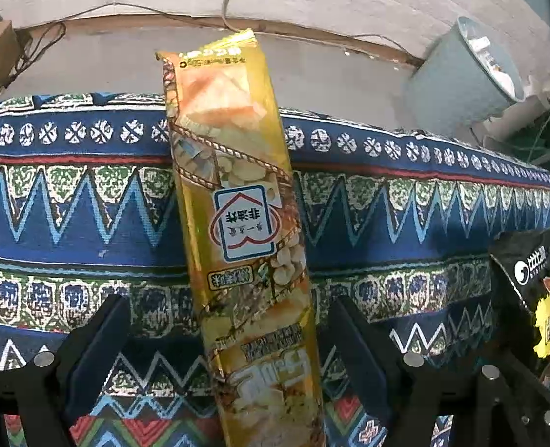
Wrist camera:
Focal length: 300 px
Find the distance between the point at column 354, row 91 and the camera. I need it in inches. 26.0 in or so.
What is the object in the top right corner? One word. Bin
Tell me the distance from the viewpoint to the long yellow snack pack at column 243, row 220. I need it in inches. 3.8 in.
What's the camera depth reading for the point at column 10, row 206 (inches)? Approximately 3.8 in.
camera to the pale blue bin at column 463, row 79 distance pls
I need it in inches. Maybe 19.0 in.
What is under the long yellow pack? A blue patterned cloth
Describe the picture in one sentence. A long yellow snack pack lies on a blue patterned cloth between two black gripper fingers, with a black package at the right and a pale blue bin behind.
